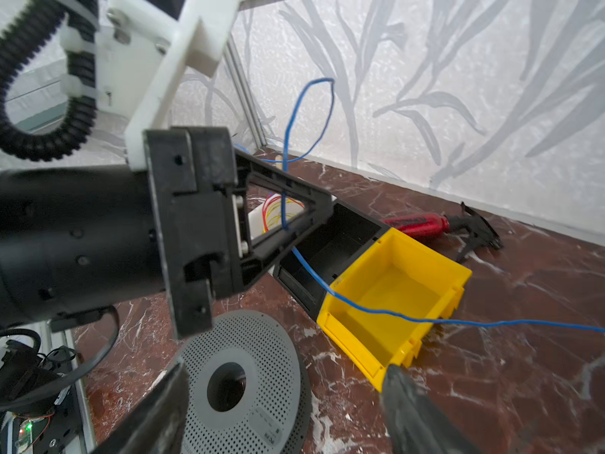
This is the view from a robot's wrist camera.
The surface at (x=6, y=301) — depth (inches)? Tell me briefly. The range from the camera to the surface at (x=6, y=301) is 3.0 in.
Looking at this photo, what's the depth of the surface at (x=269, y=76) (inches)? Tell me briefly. The distance from the camera to the surface at (x=269, y=76) is 28.5 in.
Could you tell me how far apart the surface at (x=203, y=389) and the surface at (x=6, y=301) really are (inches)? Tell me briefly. Between the surface at (x=203, y=389) and the surface at (x=6, y=301), the distance is 12.1 in.
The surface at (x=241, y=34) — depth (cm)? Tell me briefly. The surface at (x=241, y=34) sits 69.7 cm from the camera.
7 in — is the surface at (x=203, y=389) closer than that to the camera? no
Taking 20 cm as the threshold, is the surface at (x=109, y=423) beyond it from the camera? yes
